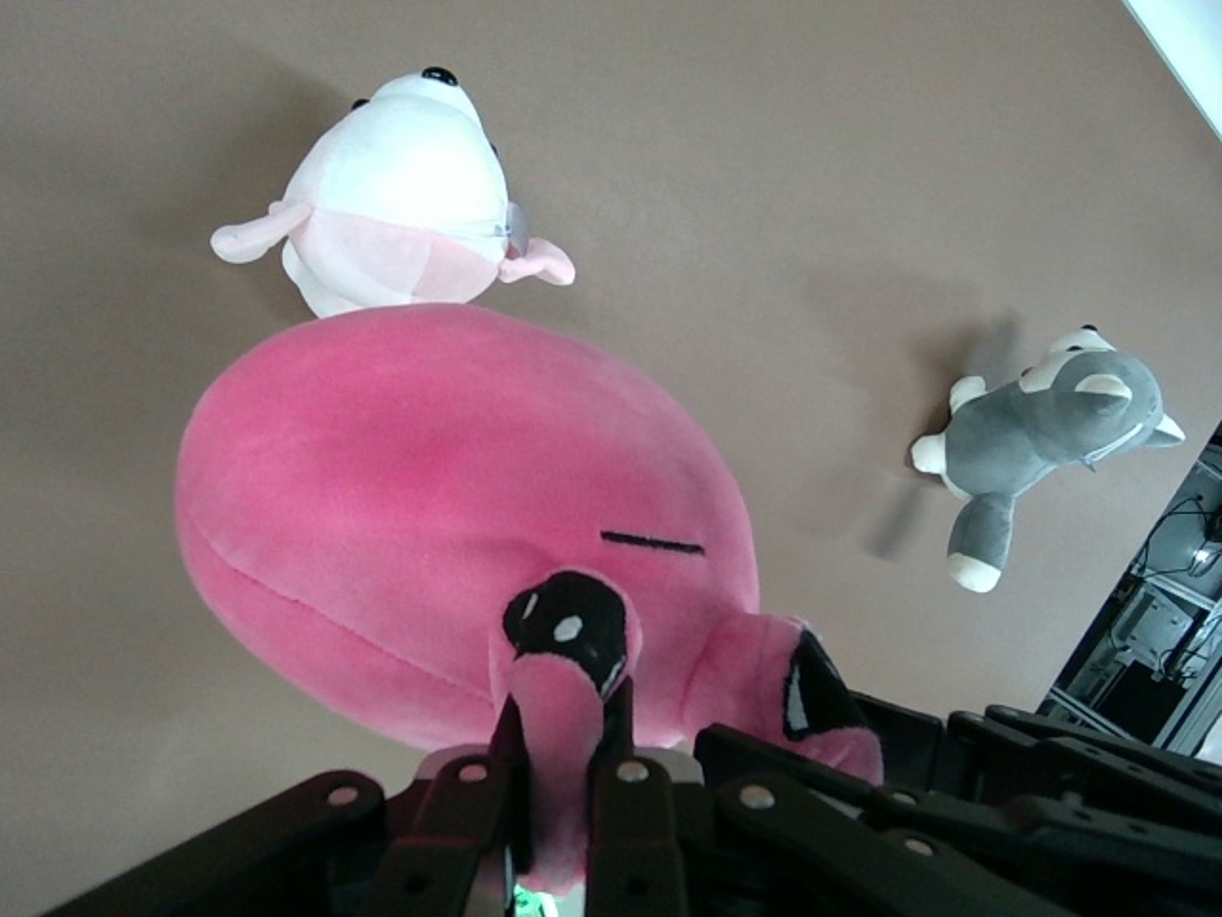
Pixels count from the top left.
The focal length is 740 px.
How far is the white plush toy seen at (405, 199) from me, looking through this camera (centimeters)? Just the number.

31.4

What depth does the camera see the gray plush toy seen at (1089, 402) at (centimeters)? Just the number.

60.4

